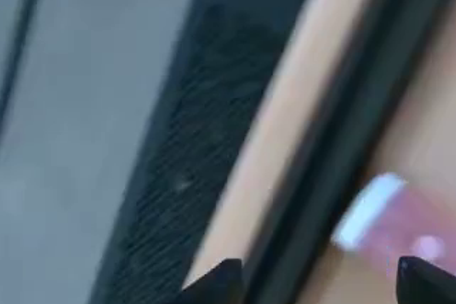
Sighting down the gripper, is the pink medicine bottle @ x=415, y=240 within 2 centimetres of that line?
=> no
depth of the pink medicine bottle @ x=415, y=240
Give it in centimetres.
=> 15.4
